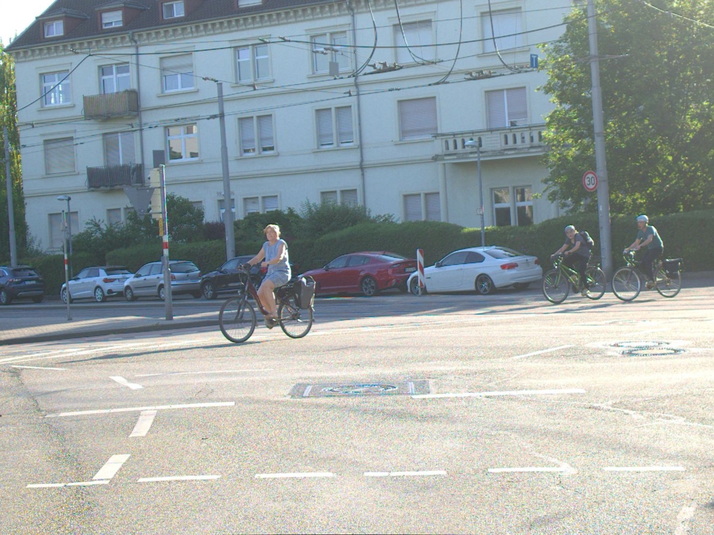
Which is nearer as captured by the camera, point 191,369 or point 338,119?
point 191,369

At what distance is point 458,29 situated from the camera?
6944cm

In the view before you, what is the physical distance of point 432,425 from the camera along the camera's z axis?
38.4 feet

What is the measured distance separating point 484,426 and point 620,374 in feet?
11.8

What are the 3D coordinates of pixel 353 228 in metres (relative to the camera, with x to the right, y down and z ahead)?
(-0.12, -1.43, 55.74)

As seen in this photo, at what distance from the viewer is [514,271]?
44393mm

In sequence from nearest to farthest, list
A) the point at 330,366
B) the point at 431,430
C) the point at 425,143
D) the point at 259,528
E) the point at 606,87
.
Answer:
the point at 259,528
the point at 431,430
the point at 330,366
the point at 606,87
the point at 425,143

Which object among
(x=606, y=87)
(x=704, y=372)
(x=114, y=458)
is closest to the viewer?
(x=114, y=458)

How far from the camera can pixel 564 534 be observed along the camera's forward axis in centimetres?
764

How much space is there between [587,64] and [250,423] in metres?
43.4

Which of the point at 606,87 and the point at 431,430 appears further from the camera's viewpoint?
the point at 606,87

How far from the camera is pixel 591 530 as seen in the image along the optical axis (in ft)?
25.5

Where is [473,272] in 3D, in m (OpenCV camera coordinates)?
(3.46, 0.13, 45.44)

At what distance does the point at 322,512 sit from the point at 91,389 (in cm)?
727

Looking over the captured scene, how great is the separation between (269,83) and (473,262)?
31240 millimetres

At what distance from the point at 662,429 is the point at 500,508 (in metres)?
3.23

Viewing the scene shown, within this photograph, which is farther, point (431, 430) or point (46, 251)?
point (46, 251)

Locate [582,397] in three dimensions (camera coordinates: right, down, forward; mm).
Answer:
(1937, 1113, 13150)

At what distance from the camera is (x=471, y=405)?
12691 mm

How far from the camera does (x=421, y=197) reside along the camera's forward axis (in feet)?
233

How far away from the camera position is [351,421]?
474 inches

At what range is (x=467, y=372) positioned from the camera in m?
15.5

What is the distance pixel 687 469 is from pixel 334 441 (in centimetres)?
263
